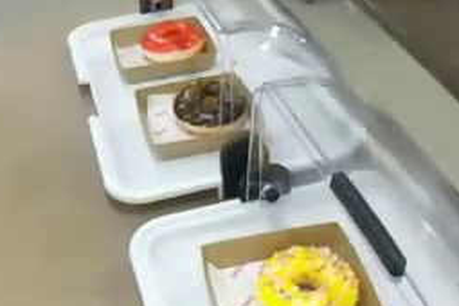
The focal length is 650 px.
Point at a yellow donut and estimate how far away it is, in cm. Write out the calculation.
Location: (305, 287)
Opposite edges: (258, 290), (359, 290)
Apparent size = 359 - 258 = 101 px
Physical size ≈ 9.2 cm
Depth = focal length · physical size / apparent size = 650 · 9.2 / 101 = 59.2 cm
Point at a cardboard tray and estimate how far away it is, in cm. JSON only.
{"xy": [252, 249], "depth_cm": 63.8}
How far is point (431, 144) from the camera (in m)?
2.128
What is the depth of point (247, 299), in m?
0.608
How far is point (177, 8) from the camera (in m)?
1.034
